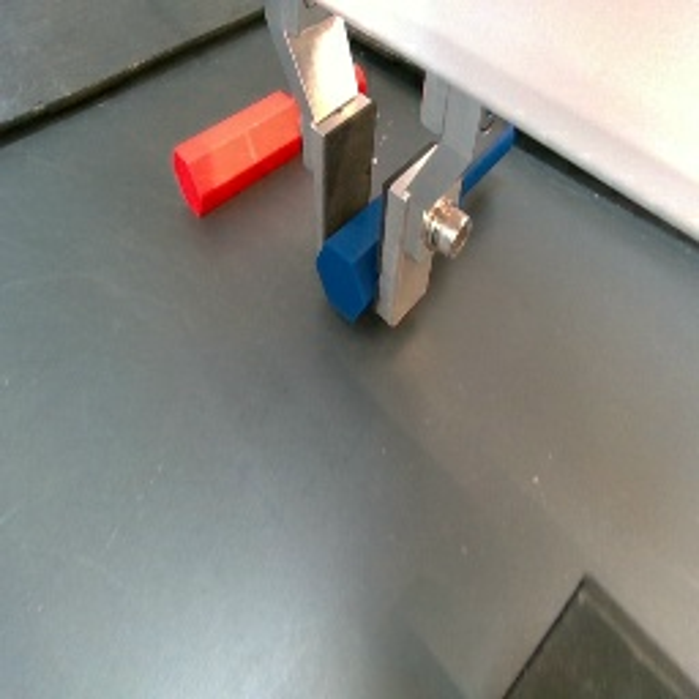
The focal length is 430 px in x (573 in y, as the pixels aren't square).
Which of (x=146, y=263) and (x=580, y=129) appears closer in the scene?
(x=580, y=129)

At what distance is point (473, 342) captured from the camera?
5.82 inches

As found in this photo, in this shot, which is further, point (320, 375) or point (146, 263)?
point (146, 263)

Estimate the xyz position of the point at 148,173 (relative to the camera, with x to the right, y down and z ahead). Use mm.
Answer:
(-91, -63, 200)

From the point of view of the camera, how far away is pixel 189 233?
0.178 meters

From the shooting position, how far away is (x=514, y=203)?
0.187 meters

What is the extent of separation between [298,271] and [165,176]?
83 millimetres

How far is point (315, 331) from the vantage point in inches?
5.95

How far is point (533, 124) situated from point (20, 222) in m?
0.205

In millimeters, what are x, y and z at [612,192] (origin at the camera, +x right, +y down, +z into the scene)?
(119, -52, 185)

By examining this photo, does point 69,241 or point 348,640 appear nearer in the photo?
point 348,640

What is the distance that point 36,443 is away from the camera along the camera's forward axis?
0.425 feet

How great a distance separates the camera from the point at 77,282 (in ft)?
0.539

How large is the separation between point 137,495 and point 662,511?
147 millimetres

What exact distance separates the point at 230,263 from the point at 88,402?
2.47 inches

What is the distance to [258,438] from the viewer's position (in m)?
0.130

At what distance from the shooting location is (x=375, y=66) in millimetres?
251

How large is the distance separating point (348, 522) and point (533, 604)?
0.049 m

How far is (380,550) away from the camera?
11.3 cm

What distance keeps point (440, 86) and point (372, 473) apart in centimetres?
7.8

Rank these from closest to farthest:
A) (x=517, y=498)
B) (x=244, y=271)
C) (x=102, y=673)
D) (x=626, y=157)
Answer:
(x=626, y=157) < (x=102, y=673) < (x=517, y=498) < (x=244, y=271)

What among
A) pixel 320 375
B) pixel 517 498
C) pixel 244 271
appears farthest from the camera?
pixel 244 271

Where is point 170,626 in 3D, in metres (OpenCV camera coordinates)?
(-0.042, 0.051, 0.104)
